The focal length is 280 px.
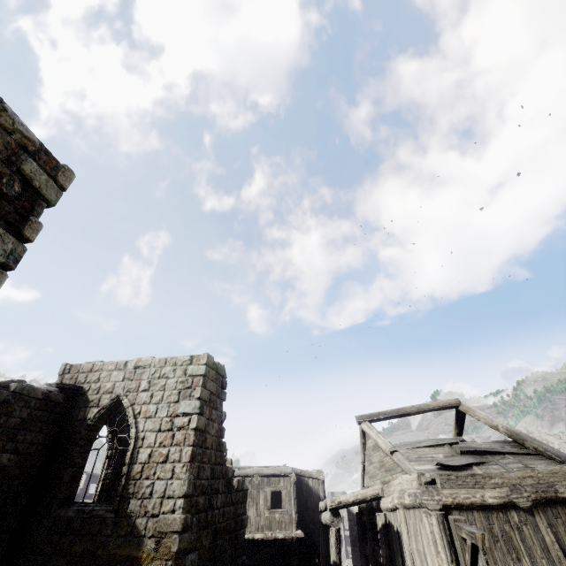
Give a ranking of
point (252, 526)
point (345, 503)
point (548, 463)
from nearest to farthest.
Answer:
point (548, 463), point (345, 503), point (252, 526)

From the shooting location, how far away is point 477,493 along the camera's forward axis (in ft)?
26.4

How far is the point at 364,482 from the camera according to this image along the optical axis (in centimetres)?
1473

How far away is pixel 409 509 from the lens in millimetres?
9078

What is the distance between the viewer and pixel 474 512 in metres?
7.88

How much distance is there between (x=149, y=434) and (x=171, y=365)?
2189 mm

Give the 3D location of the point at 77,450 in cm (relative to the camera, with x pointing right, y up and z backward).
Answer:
(-658, -536, -905)

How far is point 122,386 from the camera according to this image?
10016mm

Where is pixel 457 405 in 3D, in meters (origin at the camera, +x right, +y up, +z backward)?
(8.39, -5.88, -13.59)

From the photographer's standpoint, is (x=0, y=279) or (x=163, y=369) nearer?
(x=0, y=279)

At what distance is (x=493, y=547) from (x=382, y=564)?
5.11 m

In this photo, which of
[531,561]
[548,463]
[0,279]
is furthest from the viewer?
[548,463]

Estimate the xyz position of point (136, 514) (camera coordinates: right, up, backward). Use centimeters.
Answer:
(-403, -637, -779)

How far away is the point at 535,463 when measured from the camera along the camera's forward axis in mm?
8852

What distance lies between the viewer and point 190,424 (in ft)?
28.9

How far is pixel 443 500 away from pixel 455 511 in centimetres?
39

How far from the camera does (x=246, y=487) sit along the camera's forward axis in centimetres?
1239

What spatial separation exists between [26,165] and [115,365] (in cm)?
860

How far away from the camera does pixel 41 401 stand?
9008 millimetres

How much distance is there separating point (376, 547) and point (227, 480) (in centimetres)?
741

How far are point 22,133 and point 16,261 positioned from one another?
6.01 feet

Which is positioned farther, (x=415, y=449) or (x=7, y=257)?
(x=415, y=449)

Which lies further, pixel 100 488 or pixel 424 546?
pixel 100 488
